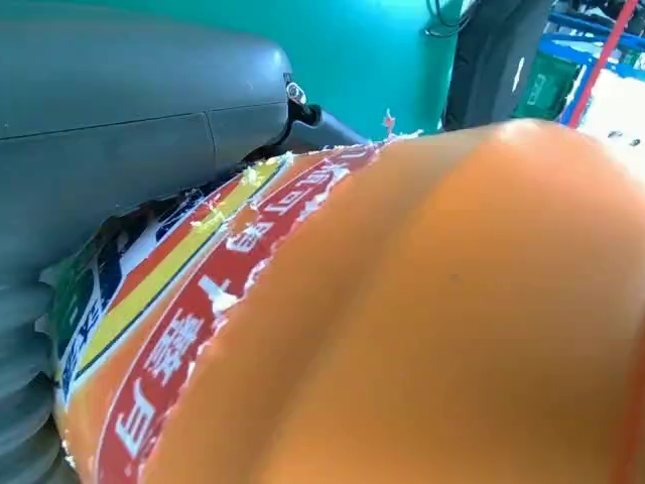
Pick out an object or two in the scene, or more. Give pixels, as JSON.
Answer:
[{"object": "red-banded label", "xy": [177, 342]}, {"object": "held orange bottle", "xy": [478, 303]}]

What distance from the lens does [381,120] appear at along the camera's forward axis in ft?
2.159

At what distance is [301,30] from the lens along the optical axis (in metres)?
0.414

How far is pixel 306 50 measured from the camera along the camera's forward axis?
1.418 ft

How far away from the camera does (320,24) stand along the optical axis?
0.435m

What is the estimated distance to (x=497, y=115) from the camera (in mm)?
847
